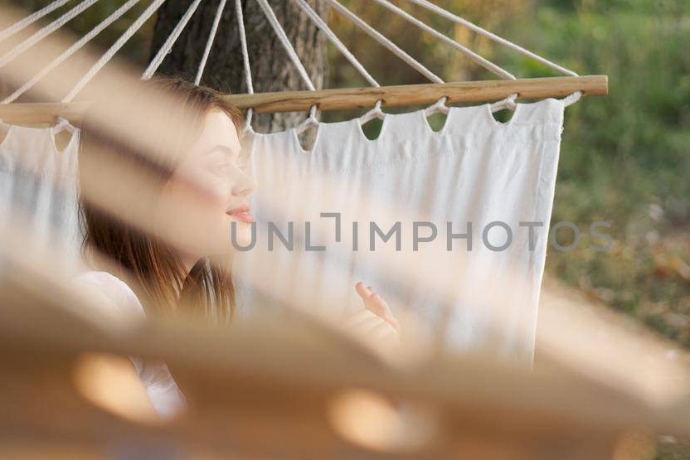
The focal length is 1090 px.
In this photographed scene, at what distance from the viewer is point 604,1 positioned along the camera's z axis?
6.23 m

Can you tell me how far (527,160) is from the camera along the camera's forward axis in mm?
1675

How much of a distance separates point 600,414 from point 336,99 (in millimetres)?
1348

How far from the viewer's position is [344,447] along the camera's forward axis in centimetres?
55

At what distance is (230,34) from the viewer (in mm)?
2097

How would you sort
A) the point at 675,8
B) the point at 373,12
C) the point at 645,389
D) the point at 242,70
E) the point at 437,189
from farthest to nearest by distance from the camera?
the point at 675,8, the point at 373,12, the point at 242,70, the point at 437,189, the point at 645,389

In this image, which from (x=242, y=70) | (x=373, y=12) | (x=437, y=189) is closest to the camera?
(x=437, y=189)

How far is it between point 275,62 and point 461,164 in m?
0.55

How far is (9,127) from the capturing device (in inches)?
73.2

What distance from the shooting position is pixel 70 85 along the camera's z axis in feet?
10.6

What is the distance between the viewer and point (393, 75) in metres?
4.34

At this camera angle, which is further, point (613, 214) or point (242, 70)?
point (613, 214)

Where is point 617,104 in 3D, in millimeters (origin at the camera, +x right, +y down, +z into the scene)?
(1202, -553, 4759)

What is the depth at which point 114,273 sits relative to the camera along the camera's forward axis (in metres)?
1.46

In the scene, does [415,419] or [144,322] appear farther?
[415,419]

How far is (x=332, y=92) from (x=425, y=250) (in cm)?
29

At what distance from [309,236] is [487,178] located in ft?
1.05

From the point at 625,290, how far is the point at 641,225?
552 mm

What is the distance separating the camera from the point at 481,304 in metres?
1.63

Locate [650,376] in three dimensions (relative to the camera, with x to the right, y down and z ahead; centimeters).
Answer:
(12, 6, 43)

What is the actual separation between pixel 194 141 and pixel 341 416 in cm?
98

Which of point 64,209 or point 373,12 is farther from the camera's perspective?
point 373,12

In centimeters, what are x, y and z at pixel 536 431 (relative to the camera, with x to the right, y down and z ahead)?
(9, 10, 51)
